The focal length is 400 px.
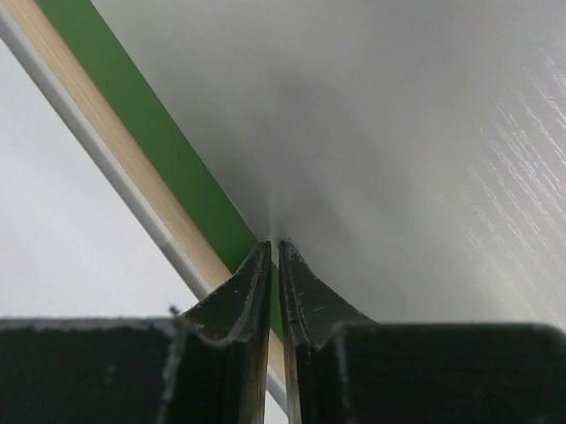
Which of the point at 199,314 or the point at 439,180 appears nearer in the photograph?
the point at 199,314

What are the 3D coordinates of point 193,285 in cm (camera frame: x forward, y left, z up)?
(18.2, 4.1, -3.3)

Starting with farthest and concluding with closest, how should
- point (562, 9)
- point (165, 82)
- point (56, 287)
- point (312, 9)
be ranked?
point (56, 287), point (165, 82), point (312, 9), point (562, 9)

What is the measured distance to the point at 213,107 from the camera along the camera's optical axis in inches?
5.13

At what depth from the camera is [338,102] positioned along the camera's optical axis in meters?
0.11

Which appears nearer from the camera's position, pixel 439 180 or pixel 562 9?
pixel 562 9

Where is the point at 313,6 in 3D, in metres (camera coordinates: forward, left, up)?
(0.100, -0.008, 0.052)

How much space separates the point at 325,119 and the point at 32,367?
9.6cm

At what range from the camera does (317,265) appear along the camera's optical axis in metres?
0.14

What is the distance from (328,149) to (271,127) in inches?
0.76

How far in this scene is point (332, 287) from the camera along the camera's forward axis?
0.475ft

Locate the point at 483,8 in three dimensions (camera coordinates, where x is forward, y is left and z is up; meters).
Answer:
(0.084, -0.042, 0.043)

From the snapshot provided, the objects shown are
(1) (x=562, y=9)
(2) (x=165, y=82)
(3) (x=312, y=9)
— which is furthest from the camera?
(2) (x=165, y=82)

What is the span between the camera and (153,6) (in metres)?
0.12

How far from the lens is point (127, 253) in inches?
7.68

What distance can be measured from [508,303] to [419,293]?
0.083 ft

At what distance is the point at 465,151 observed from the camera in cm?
10.0

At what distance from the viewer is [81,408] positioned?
1.19 inches

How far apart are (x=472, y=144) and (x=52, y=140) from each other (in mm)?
170

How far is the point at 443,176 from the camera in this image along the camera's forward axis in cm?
10.6

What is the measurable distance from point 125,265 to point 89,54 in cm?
10.8

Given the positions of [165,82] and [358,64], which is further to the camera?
[165,82]

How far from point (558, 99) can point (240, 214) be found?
3.83 inches
